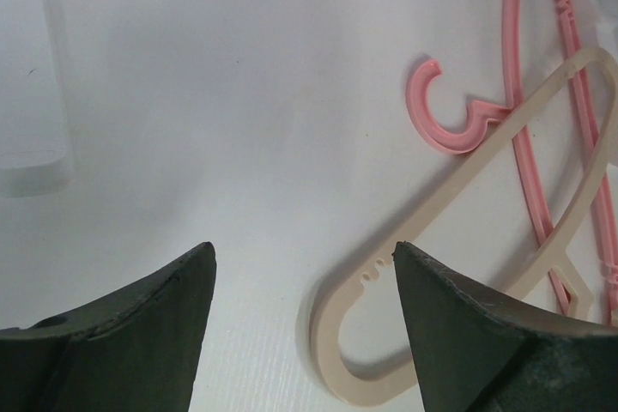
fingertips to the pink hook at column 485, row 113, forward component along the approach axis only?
7.1 inches in the pointing direction.

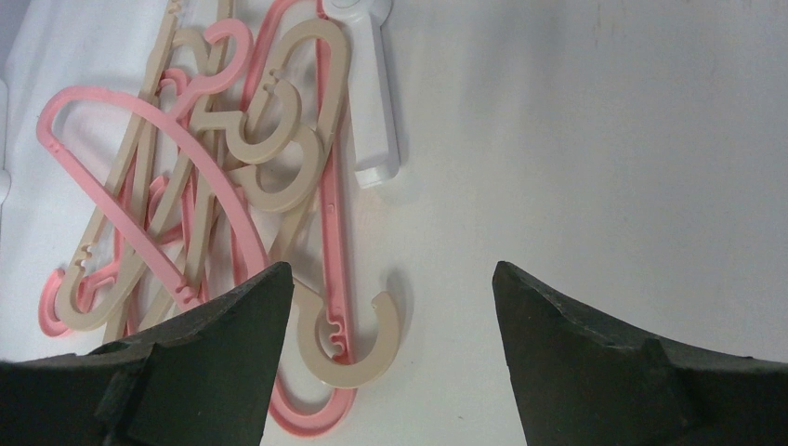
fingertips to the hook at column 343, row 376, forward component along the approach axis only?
0.3 inches in the pointing direction.

